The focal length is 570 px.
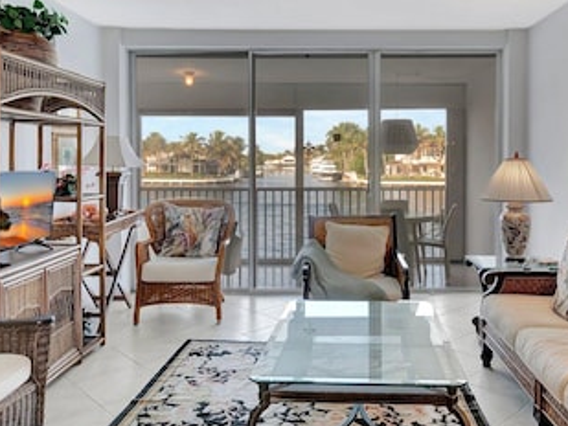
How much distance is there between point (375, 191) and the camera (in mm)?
5593

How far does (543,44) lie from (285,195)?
9.24 ft

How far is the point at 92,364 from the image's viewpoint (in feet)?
13.1

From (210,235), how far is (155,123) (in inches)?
56.5

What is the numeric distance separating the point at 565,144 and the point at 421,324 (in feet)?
7.40

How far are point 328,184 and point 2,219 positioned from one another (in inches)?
121

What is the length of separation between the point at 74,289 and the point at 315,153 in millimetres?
2640

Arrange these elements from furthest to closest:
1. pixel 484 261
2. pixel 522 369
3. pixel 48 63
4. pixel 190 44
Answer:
pixel 190 44, pixel 484 261, pixel 48 63, pixel 522 369

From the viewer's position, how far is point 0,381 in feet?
8.41

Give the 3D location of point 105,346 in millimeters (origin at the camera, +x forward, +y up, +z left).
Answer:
(4358, -931, 1252)

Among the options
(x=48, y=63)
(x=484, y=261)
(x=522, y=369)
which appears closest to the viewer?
(x=522, y=369)

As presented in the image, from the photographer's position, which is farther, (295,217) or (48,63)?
(295,217)

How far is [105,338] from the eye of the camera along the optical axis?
4.47 metres

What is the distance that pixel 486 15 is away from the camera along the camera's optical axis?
15.3ft

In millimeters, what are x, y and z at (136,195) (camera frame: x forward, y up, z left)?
(5850, 196, 1433)

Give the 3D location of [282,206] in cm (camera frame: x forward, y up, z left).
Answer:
(579, 8, 0)

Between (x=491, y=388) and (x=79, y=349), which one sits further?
(x=79, y=349)

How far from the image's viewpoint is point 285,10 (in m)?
4.62

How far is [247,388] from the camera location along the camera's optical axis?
3498mm

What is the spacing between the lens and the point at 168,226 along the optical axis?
512 cm

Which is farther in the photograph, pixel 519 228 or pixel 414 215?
pixel 414 215

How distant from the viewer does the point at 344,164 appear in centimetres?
563

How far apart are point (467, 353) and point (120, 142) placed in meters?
3.25
